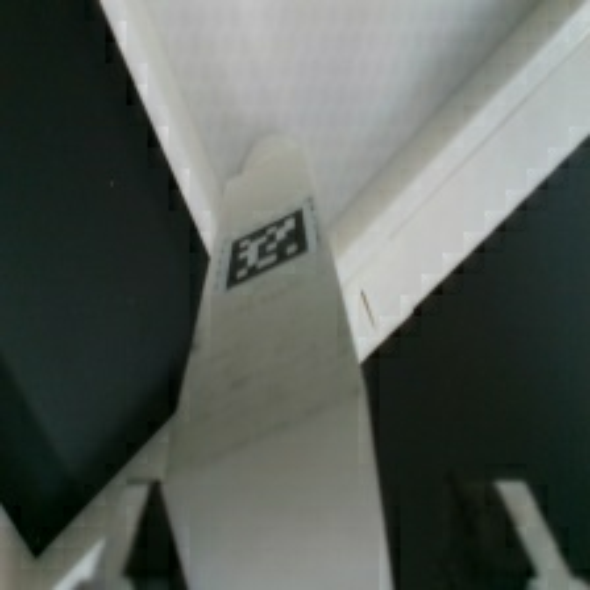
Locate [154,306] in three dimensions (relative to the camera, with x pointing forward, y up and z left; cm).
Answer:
(19.2, -0.4, 6.7)

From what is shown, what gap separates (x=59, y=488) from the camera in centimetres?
20.9

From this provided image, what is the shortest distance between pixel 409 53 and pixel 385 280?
55 millimetres

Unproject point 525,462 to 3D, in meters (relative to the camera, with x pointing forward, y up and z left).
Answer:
(0.225, -0.052, -0.122)

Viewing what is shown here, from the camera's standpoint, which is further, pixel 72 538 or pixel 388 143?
pixel 72 538

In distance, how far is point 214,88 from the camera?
0.172 metres

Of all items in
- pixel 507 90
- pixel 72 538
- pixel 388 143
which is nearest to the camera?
pixel 507 90

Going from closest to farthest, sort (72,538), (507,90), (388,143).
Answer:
(507,90), (388,143), (72,538)

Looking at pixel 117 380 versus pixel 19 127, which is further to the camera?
pixel 117 380

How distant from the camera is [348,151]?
0.181m

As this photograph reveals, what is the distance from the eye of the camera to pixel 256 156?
17.2cm

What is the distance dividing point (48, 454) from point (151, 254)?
0.264 ft

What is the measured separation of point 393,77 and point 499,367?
0.333 ft

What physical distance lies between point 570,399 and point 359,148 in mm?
139

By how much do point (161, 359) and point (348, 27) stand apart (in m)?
0.119

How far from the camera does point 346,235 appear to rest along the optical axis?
0.170 m

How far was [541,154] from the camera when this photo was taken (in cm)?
15.9

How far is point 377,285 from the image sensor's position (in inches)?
6.53

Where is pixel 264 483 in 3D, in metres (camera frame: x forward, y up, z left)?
(0.071, -0.018, 0.006)

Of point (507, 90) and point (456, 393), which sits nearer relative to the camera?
point (507, 90)

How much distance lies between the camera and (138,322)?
0.193 m

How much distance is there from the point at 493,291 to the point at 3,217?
0.730 ft

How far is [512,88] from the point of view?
0.156 metres
